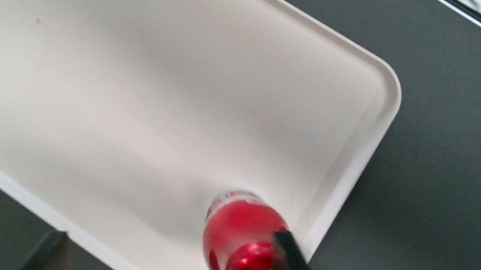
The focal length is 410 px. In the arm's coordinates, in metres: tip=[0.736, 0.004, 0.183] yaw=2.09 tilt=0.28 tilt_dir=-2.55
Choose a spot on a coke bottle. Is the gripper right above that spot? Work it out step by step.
Coke bottle: pixel (241, 224)
Where the gripper would land: (186, 200)
Offset right in the picture: about 0.035 m
Offset up in the picture: about -0.004 m
Picture right, in the arm's axes = (cos(yaw), sin(yaw)) = (cos(2.09), sin(2.09)) = (-0.496, 0.868)
Picture up, in the arm's axes = (-sin(yaw), cos(yaw)) = (-0.868, -0.496)
Move = offset right * picture right + offset up * picture up = 0.035 * (-0.496, 0.868) + (-0.004) * (-0.868, -0.496) = (-0.014, 0.032) m
Target = tip + move = (0.736, 0.004) + (-0.014, 0.032) = (0.722, 0.036) m
Distance to move = sqrt((-0.014)^2 + 0.032^2) = 0.035 m
Lined up (within 0.02 m)? 0.035 >= 0.02, so no
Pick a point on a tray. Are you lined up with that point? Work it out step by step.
Tray: pixel (119, 80)
Where the gripper would land: (186, 200)
Offset right in the picture: about -0.057 m
Offset up in the picture: about 0.105 m
Picture right, in the arm's axes = (cos(yaw), sin(yaw)) = (cos(2.09), sin(2.09)) = (-0.496, 0.868)
Picture up, in the arm's axes = (-sin(yaw), cos(yaw)) = (-0.868, -0.496)
Move = offset right * picture right + offset up * picture up = -0.057 * (-0.496, 0.868) + 0.105 * (-0.868, -0.496) = (-0.063, -0.102) m
Target = tip + move = (0.736, 0.004) + (-0.063, -0.102) = (0.673, -0.098) m
Distance to move = sqrt((-0.063)^2 + (-0.102)^2) = 0.120 m
Lined up (within 0.02 m)? 0.120 >= 0.02, so no
